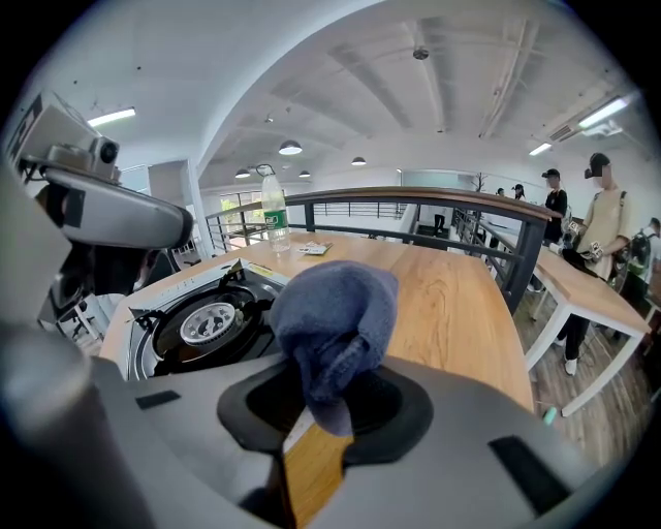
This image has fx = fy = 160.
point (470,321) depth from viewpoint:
21.4 centimeters
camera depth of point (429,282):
34.2 centimeters
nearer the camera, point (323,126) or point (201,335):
point (201,335)
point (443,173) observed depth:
433.5 centimeters
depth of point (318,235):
81.7 centimeters
